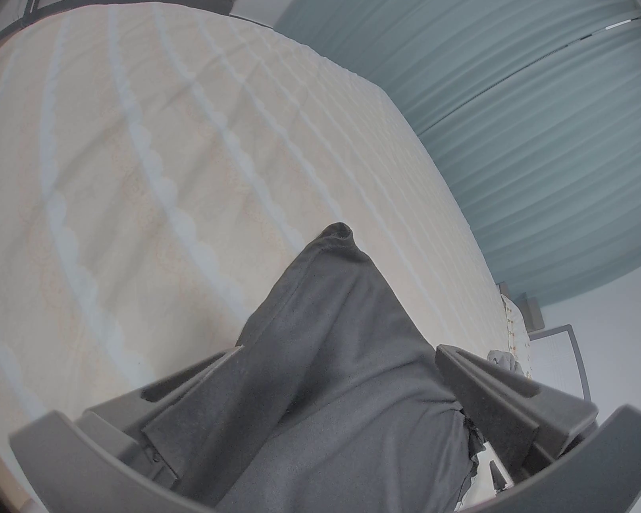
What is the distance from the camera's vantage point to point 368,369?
17.6cm

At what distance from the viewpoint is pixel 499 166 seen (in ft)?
3.08

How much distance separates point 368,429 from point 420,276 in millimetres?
241

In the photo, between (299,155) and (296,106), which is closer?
(299,155)

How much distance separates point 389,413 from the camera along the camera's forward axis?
176 millimetres

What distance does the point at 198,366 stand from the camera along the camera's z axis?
73mm

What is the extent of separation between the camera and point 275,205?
7.20 inches

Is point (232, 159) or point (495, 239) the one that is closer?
point (232, 159)

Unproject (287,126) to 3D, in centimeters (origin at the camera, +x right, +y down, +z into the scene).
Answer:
(-4.5, -16.5, 23.3)

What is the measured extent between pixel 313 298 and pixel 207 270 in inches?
3.24

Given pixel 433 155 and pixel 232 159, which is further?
pixel 433 155

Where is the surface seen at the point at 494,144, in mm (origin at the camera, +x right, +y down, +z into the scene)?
(1050, -686, 893)

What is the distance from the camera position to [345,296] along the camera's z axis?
19.0cm

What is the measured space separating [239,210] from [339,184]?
0.15 metres

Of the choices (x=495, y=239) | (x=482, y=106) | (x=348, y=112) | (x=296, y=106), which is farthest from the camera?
(x=495, y=239)

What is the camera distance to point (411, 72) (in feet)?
3.10

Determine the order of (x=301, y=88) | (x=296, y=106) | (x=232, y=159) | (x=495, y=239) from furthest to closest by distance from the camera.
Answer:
(x=495, y=239), (x=301, y=88), (x=296, y=106), (x=232, y=159)

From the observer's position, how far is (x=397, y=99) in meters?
1.09

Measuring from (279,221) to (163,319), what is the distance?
11.7 cm

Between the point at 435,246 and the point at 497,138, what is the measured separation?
3.771ft

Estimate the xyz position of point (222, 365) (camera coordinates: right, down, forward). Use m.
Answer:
(-0.043, 0.046, 0.079)

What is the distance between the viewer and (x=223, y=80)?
0.19m

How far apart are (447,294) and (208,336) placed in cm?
42.1
